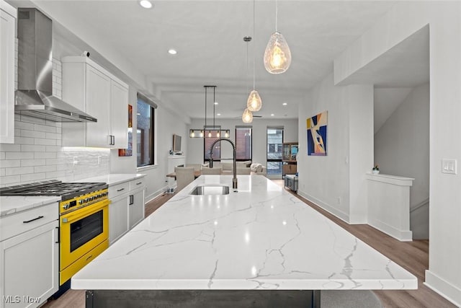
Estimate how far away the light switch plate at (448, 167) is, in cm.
199.8
